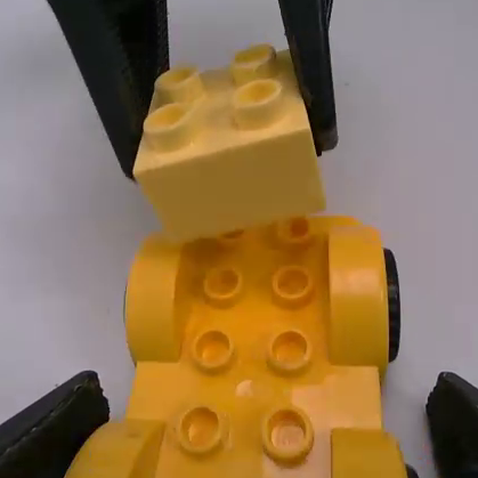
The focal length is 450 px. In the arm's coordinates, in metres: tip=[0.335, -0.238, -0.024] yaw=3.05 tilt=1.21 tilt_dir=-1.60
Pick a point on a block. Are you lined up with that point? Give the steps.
Block: pixel (229, 180)
Spot straight below the gripper: (265, 397)
Gap right in the picture ≈ 0.001 m
Gap up in the picture ≈ 0.023 m
Picture right, in the arm's axes = (cos(yaw), sin(yaw)) = (cos(3.05), sin(3.05)) = (-0.996, 0.091)
Picture up, in the arm's axes = (-sin(yaw), cos(yaw)) = (-0.091, -0.996)
Move = gap right × picture right + gap up × picture up = 0.001 × (-0.996, 0.091) + 0.023 × (-0.091, -0.996) = (-0.003, -0.023) m
Goal = tip + move = (0.335, -0.238) + (-0.003, -0.023) = (0.332, -0.261) m
Length of the move = √((-0.003)² + (-0.023)²) = 0.023 m
Lined up (within 0.02 m)? 0.023 ≥ 0.02, so no
